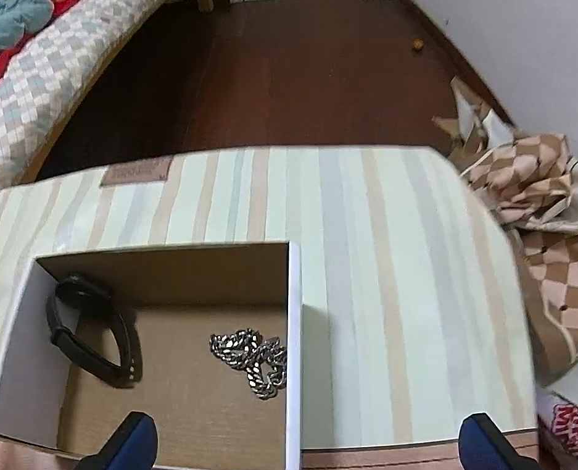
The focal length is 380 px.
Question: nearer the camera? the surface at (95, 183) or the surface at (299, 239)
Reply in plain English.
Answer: For the surface at (95, 183) versus the surface at (299, 239), closer to the camera is the surface at (299, 239).

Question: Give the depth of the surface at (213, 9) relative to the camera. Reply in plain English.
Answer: From the lens, the surface at (213, 9) is about 185.1 cm away.

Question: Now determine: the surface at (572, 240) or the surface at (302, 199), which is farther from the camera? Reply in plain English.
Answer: Between the surface at (572, 240) and the surface at (302, 199), the object deeper in the scene is the surface at (572, 240).

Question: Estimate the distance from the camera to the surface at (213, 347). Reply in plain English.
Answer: Measured from the camera, the surface at (213, 347) is 23.4 cm away.

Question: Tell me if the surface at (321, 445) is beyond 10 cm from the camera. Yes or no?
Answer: yes

